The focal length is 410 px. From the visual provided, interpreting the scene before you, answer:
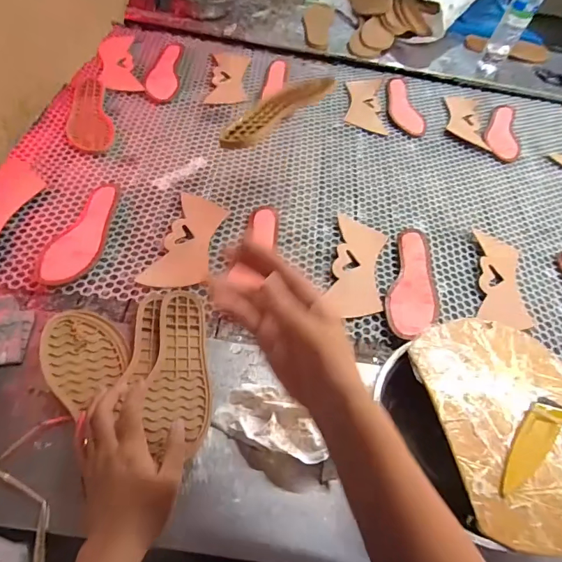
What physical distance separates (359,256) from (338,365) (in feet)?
1.30

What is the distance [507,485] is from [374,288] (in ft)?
1.01

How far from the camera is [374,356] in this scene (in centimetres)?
56.9

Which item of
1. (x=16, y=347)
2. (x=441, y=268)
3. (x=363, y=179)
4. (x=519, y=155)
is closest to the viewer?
(x=16, y=347)

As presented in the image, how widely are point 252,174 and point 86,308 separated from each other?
38.3cm

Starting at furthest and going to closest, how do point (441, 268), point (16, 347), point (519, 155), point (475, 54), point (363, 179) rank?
point (475, 54) → point (519, 155) → point (363, 179) → point (441, 268) → point (16, 347)

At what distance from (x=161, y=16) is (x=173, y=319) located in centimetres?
85.3

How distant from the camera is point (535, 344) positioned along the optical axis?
0.51 metres

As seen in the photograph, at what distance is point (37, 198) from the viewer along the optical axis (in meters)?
0.65

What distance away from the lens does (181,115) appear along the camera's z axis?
839 millimetres

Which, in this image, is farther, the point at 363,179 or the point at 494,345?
the point at 363,179

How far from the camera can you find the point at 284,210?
28.28 inches

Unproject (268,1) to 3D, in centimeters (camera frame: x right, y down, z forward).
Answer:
(-3.7, -73.9, 111.8)

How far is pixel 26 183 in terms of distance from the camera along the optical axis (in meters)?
0.67

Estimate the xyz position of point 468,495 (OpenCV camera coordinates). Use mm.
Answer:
(179, 207, 392)

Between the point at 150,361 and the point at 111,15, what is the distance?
1.997 ft

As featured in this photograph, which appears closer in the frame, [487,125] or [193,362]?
[193,362]

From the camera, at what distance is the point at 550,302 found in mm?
682

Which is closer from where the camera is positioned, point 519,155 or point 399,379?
point 399,379

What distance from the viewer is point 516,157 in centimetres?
90.8

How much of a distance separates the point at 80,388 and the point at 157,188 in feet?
1.28

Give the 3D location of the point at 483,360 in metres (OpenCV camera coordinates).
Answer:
(0.233, 0.093, 0.479)

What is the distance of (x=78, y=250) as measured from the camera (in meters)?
0.59
